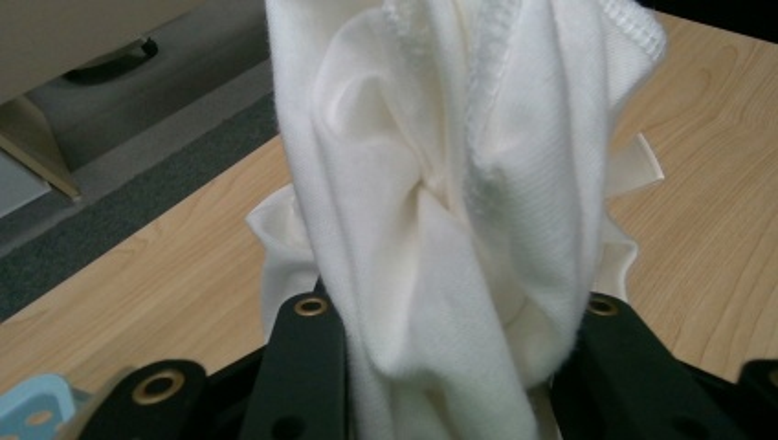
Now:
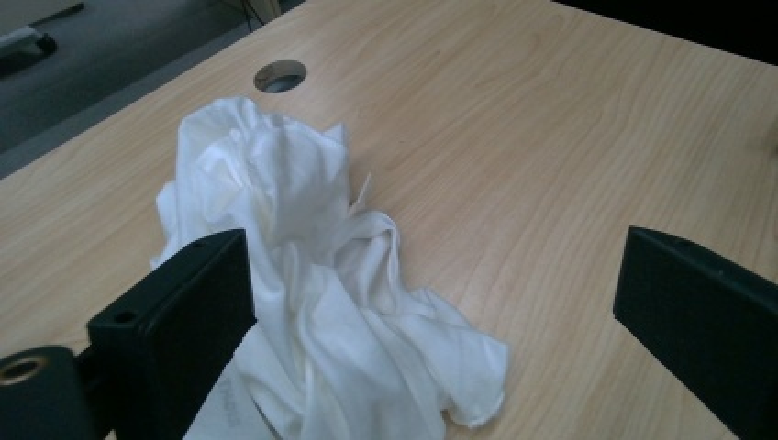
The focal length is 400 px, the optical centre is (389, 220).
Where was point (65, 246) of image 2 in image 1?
[236, 283]
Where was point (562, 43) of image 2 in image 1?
[740, 81]
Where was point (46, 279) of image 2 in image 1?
[224, 316]
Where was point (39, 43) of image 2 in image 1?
[143, 46]
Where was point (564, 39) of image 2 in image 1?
[742, 76]
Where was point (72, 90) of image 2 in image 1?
[170, 91]
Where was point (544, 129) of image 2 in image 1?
[732, 186]
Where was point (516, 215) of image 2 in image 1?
[713, 289]
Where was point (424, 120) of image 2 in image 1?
hidden
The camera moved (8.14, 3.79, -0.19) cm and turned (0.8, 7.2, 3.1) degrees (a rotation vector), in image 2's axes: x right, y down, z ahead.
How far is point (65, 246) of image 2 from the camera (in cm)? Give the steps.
Same point in image 1: (236, 283)
Lens distortion: small
Corrected for the turn = (236, 283) rotated by (-0.8, -7.2, -3.1) degrees = (179, 303)
Parallax in x = 179 - 65 = 114 px
Pixels from centre = 179 - 389 = -210 px
Depth = (focal length × move right - pixels from centre × move ahead) / parallax = (400 × 8.14 - (-210) × (-0.19)) / 114 = (3256 - 39.9) / 114 = 3216.1 / 114 = 28.2 cm
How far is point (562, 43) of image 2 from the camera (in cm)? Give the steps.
Same point in image 1: (740, 81)
Lens distortion: small
Corrected for the turn = (740, 81) rotated by (-0.8, -7.2, -3.1) degrees = (651, 84)
Parallax in x = 651 - 562 = 89 px
Pixels from centre = 651 - 389 = 262 px
Depth = (focal length × move right - pixels from centre × move ahead) / parallax = (400 × 8.14 - 262 × (-0.19)) / 89 = (3256 - (-49.78)) / 89 = 3305.78 / 89 = 37.1 cm
